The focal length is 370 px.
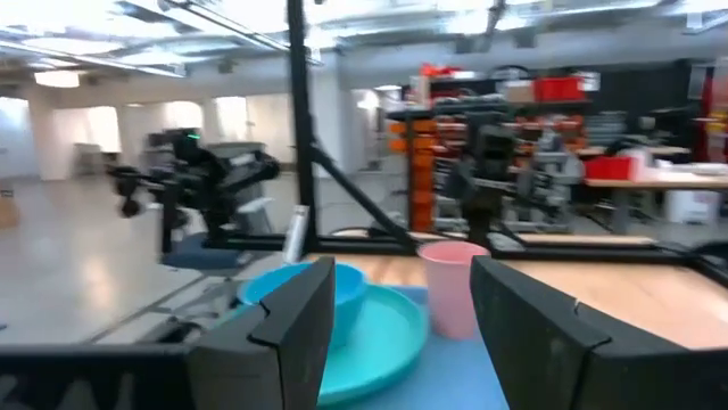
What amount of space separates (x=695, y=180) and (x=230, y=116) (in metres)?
5.012

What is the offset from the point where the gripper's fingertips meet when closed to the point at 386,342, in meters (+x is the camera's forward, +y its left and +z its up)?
(0.331, -0.015, -0.143)

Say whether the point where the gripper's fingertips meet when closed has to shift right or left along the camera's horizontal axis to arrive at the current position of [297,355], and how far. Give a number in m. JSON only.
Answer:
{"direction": "left", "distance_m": 0.023}

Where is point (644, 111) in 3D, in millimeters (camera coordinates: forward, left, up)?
(3497, -2682, 918)

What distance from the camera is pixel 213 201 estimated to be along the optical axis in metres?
0.829

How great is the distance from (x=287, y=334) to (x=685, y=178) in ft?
8.511

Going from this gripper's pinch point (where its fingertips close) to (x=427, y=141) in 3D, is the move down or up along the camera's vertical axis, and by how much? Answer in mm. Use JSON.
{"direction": "up", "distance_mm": 467}

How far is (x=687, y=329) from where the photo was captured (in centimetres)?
45.7

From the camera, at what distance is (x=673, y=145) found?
10.867 feet

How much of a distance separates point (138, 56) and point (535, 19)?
5159 mm

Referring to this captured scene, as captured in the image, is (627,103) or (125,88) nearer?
(627,103)

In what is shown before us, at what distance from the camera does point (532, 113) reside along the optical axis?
2.103m

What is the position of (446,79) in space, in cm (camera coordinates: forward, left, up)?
(329.6, -73.1, 114.4)

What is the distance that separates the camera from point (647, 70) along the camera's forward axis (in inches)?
136.61

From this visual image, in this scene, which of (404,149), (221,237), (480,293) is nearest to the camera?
(480,293)

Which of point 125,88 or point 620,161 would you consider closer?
point 620,161

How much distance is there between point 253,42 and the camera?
5.036 m

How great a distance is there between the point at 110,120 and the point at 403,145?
4.693m

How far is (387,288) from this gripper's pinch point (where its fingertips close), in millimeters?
424

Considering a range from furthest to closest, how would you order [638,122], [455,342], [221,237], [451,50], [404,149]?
[451,50]
[638,122]
[404,149]
[221,237]
[455,342]

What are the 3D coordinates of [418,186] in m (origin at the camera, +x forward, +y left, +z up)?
(2.665, -0.383, 0.148)

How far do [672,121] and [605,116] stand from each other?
53.8 centimetres

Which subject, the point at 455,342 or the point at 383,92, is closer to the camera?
the point at 455,342

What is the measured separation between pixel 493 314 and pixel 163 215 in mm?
834

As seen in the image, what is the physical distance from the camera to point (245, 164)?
927 mm

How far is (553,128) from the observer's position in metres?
2.067

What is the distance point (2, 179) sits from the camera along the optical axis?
469.2cm
